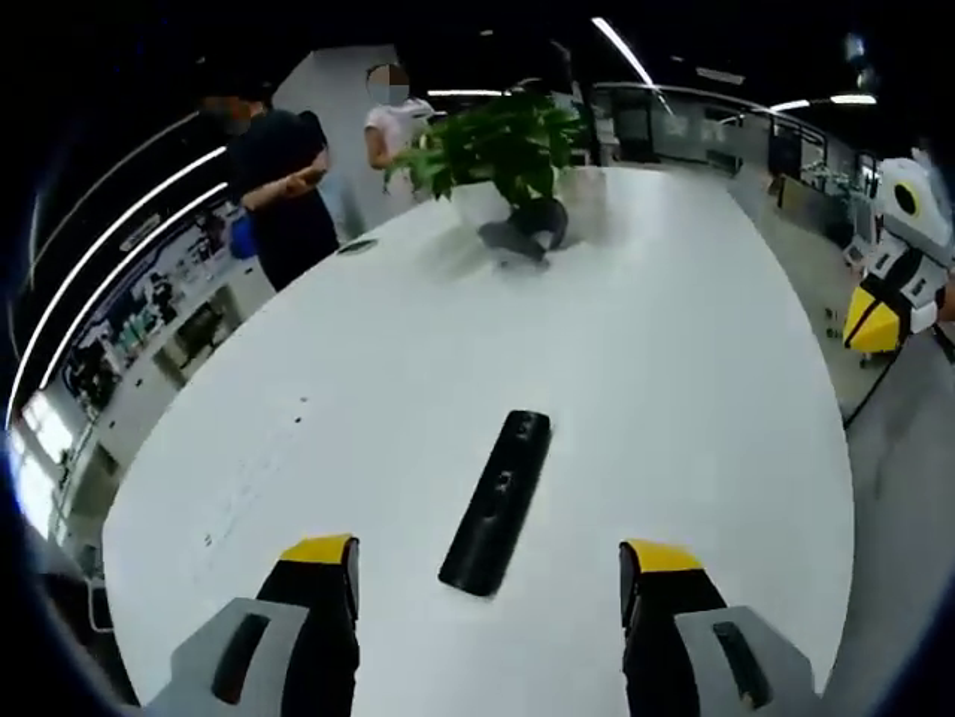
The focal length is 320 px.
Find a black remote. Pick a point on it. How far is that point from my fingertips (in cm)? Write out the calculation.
Where the fingertips would meet: at (487, 504), depth ~ 12.4 cm
Black remote: at (485, 538), depth ~ 19.5 cm
Ahead = object depth - fingertip depth = 19.5 - 12.4 = 7.1 cm
Right of the fingertips ~ -0.3 cm
Down from the fingertips ~ 5.4 cm
Total distance = sqrt(ahead**2 + right**2 + down**2) = sqrt(7.1**2 + (-0.3)**2 + 5.4**2) = 8.9 cm
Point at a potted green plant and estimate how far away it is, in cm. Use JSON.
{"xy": [496, 157], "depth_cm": 42.9}
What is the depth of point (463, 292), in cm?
45.4
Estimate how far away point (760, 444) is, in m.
0.20
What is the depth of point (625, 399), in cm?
26.6
